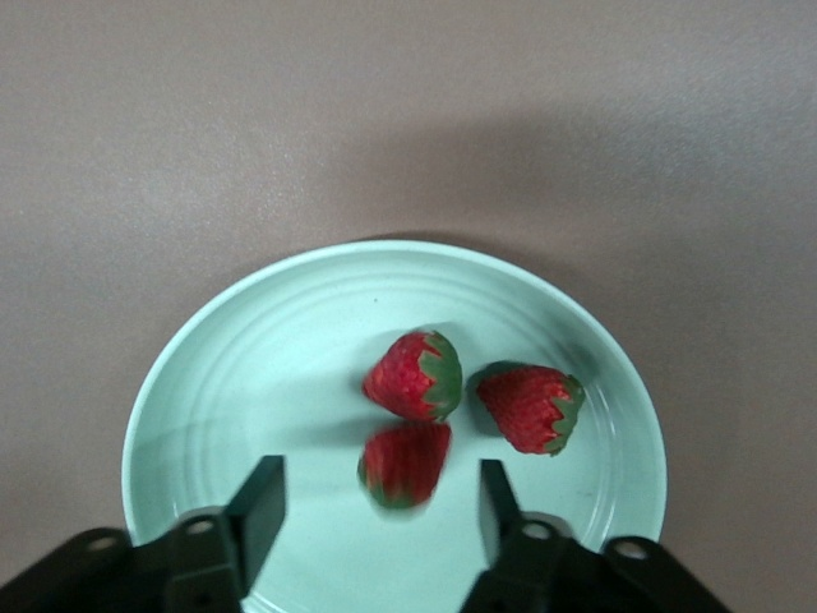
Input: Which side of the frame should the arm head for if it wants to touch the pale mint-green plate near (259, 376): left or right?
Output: left
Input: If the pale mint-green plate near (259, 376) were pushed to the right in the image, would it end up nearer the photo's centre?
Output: yes
